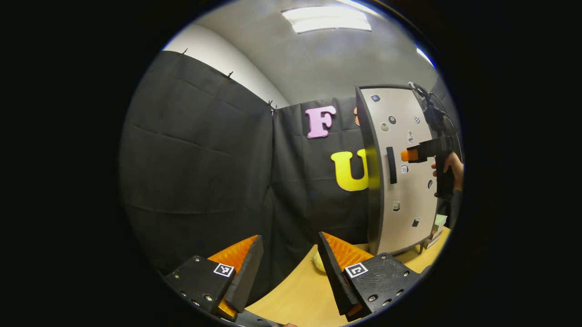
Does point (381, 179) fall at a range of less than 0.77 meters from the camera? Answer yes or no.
Yes
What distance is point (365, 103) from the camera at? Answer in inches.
26.2 inches
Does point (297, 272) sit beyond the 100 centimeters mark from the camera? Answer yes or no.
No
